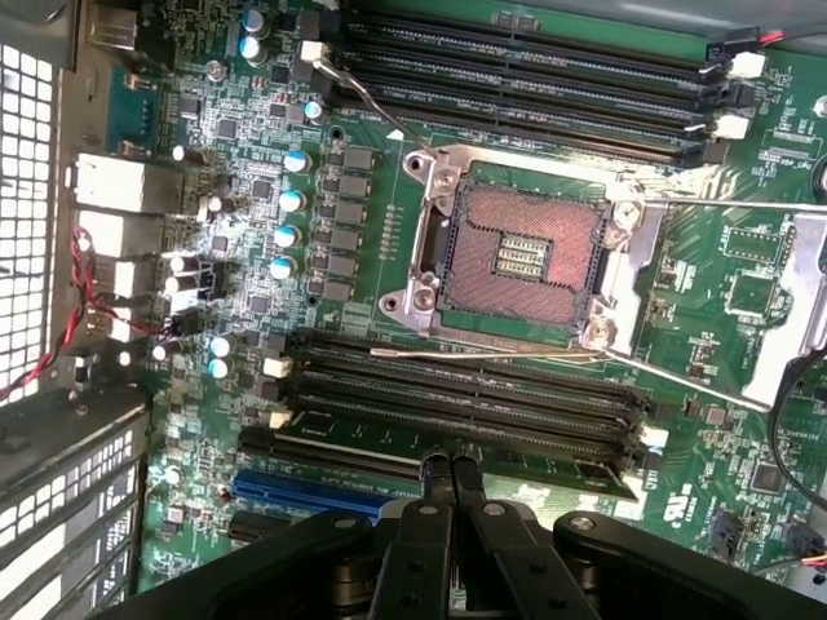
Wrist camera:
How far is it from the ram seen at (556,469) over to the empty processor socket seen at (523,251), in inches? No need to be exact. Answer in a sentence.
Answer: The 3D distance between the ram seen at (556,469) and the empty processor socket seen at (523,251) comes to 3 inches.
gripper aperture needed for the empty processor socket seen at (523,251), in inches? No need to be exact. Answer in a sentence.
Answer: In reality, the empty processor socket seen at (523,251) is 2 inches wide.
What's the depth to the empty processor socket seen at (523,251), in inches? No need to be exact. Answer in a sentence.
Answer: The camera depth at the empty processor socket seen at (523,251) is 8 inches.
